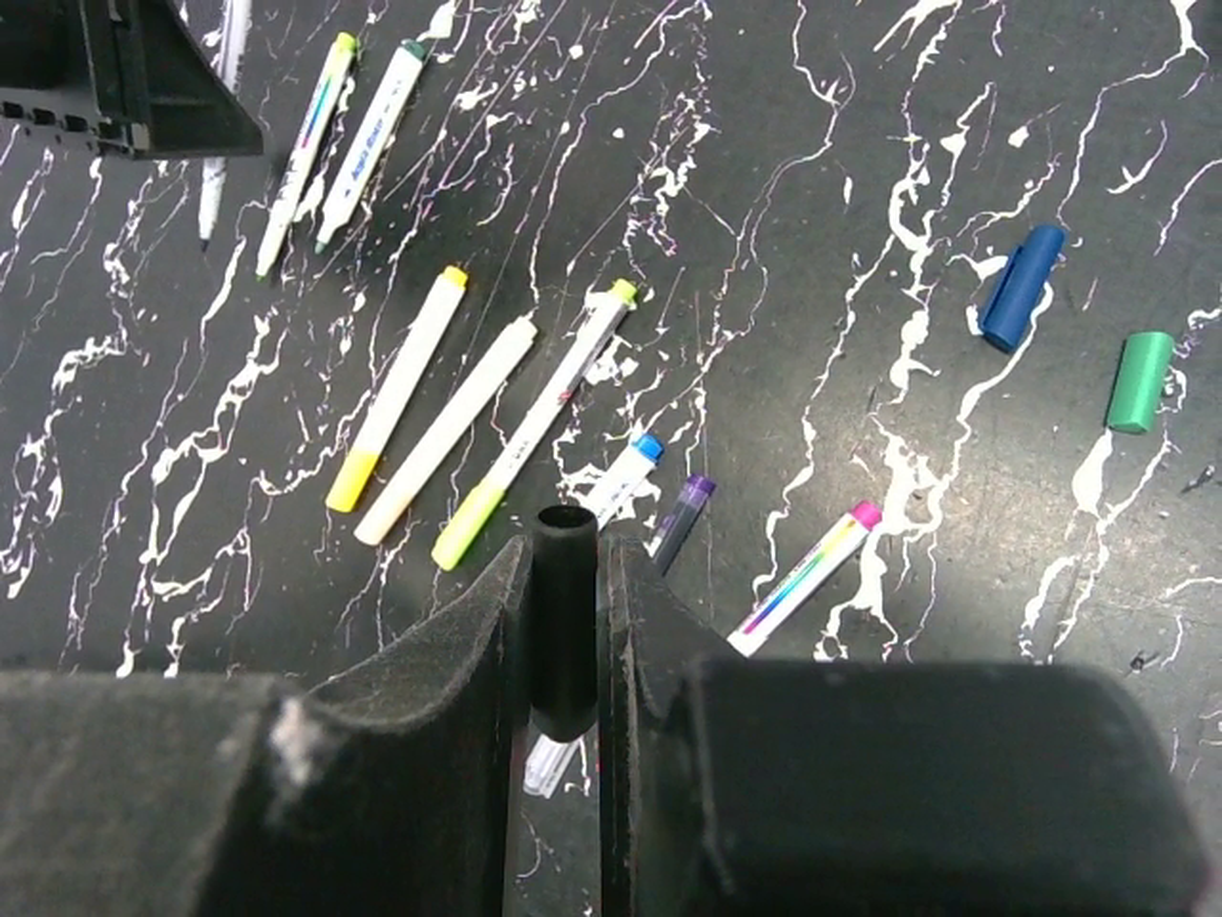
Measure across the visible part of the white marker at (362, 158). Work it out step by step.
Actual span ≈ 11.0 cm
Opposite edges: (319, 250), (417, 43)
Span in the image = √((417 − 319)² + (250 − 43)²) = 229 px
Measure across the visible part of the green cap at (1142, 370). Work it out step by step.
Actual span ≈ 3.2 cm
Opposite edges: (1127, 433), (1152, 333)
Span in the image = √((1152 − 1127)² + (433 − 333)²) = 103 px
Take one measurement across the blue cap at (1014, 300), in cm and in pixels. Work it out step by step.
Actual span ≈ 4.2 cm
Opposite edges: (995, 346), (1046, 226)
Span in the image = √((1046 − 995)² + (346 − 226)²) = 130 px
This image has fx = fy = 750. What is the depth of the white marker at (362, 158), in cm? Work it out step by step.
Depth = focal length × actual span ÷ span in the image = 750 × 11.0 ÷ 229 = 36.0 cm
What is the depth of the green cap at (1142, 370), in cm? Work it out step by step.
Depth = focal length × actual span ÷ span in the image = 750 × 3.2 ÷ 103 = 23.3 cm
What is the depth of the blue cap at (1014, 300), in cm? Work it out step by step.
Depth = focal length × actual span ÷ span in the image = 750 × 4.2 ÷ 130 = 24.2 cm
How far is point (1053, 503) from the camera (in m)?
0.25
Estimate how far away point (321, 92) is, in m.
0.38
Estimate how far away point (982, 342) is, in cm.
26.0
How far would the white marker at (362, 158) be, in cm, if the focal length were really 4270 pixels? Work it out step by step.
Depth = focal length × actual span ÷ span in the image = 4270 × 11.0 ÷ 229 = 205.1 cm
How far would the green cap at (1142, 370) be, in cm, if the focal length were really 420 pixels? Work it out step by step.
Depth = focal length × actual span ÷ span in the image = 420 × 3.2 ÷ 103 = 13.0 cm
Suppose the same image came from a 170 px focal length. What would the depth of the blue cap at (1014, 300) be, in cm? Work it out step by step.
Depth = focal length × actual span ÷ span in the image = 170 × 4.2 ÷ 130 = 5.5 cm
